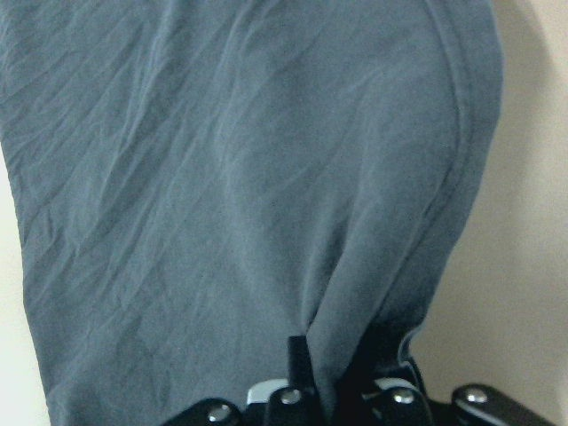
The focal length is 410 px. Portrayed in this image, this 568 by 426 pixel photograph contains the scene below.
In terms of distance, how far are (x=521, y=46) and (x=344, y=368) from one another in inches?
7.15

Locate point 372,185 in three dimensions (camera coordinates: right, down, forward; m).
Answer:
(0.050, -0.015, 0.236)

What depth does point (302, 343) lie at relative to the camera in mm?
201

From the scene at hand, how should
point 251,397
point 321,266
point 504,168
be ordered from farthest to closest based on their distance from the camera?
1. point 321,266
2. point 504,168
3. point 251,397

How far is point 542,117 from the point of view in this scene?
194mm

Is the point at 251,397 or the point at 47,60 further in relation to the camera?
the point at 47,60

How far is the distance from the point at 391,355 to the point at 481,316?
1.86 inches

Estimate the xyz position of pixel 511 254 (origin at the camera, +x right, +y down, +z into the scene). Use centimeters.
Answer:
(10.6, 2.0, 19.2)

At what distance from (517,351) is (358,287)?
0.076 meters

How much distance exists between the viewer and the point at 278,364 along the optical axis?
0.931ft

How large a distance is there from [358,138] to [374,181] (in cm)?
5.1

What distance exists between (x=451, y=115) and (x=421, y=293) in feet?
0.329

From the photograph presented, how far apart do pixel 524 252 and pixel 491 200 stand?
0.094 ft

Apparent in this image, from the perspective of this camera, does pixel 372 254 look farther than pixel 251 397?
Yes

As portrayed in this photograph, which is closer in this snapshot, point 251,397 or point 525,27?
point 251,397

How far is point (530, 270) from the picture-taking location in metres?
0.188

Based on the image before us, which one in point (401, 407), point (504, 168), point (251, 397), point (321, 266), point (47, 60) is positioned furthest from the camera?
point (47, 60)

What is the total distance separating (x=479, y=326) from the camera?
194mm

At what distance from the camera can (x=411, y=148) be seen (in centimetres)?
23.3

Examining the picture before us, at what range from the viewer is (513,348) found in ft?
0.609

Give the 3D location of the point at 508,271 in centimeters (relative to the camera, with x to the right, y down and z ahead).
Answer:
(10.4, 2.8, 19.2)

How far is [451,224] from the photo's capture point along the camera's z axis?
0.746 feet

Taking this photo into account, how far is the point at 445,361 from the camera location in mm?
199
